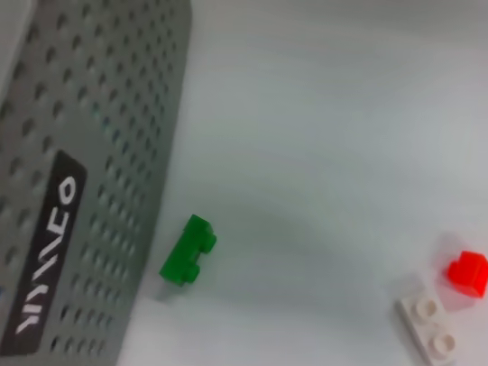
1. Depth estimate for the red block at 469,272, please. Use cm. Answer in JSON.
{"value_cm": 23.7}
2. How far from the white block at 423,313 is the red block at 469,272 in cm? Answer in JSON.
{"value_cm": 2.6}
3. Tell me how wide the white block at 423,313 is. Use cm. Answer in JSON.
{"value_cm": 1.7}
